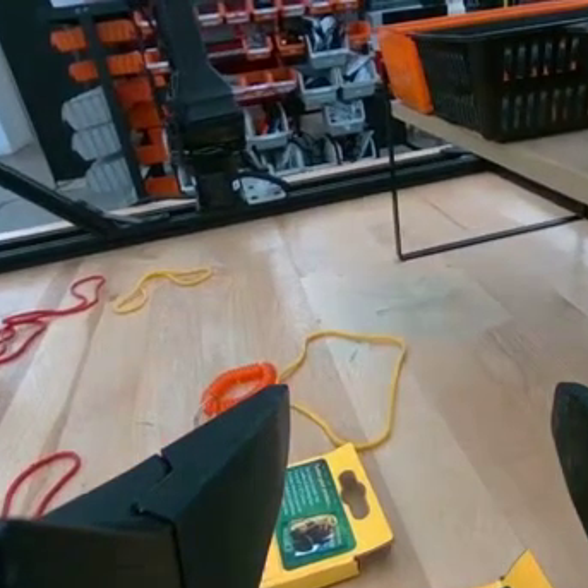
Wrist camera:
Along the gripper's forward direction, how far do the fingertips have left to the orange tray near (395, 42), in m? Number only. 0.335
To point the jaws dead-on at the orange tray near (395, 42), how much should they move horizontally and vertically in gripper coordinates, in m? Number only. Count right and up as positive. 0.008, 0.097
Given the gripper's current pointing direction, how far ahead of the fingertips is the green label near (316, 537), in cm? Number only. 11.1
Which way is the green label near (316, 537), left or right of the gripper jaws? left
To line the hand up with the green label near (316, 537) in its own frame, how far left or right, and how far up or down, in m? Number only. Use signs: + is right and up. -0.035, -0.134
